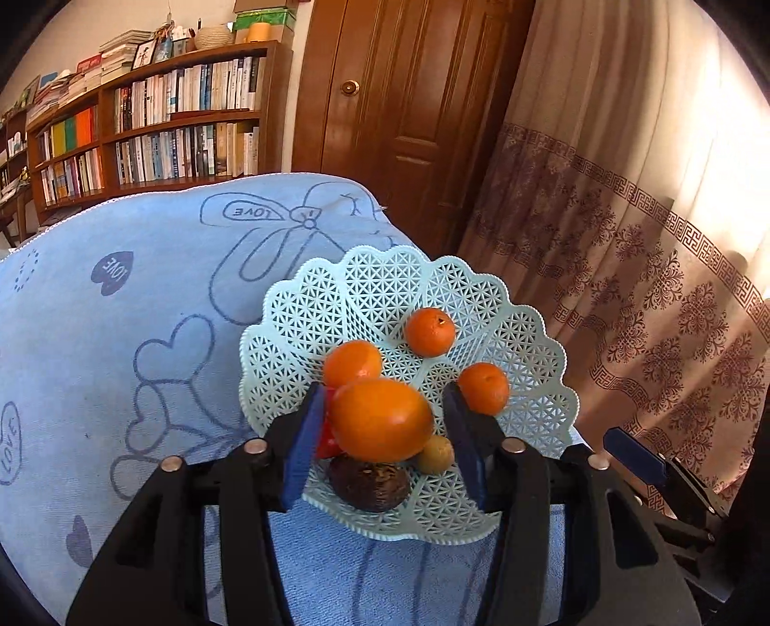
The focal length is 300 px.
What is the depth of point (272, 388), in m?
0.158
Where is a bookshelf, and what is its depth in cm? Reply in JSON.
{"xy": [265, 116], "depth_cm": 77.9}
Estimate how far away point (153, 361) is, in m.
0.173
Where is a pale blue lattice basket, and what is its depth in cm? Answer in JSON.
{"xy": [365, 296], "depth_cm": 23.9}
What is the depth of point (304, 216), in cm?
35.5
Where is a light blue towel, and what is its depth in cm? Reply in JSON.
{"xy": [126, 309], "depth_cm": 19.7}
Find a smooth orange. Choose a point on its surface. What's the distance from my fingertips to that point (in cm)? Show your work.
Where the fingertips would meet: pixel (381, 392), depth ≈ 13.1 cm
Smooth orange: pixel (380, 420), depth ≈ 10.1 cm
Forward = object depth − fingertip depth = 10.1 − 13.1 = -3.0 cm
Right of the fingertips ≈ 0.0 cm
Down from the fingertips ≈ 0.3 cm
Straight-line distance = √(forward² + right² + down²) = √((-3.0)² + 0.0² + 0.3²) = 3.0 cm
